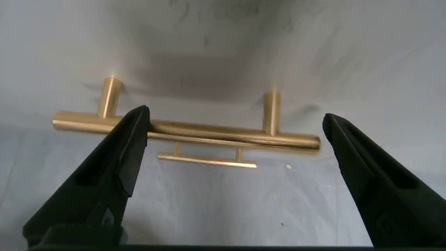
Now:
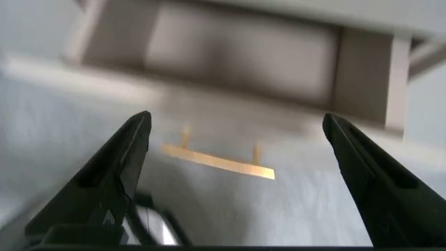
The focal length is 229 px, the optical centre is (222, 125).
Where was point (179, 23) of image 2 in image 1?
out of view
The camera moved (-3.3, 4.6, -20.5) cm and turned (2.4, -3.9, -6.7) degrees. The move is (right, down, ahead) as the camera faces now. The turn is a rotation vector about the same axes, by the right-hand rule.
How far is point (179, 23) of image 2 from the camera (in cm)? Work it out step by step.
In image 1: out of view, so can't triangulate
Depth: about 40.2 cm
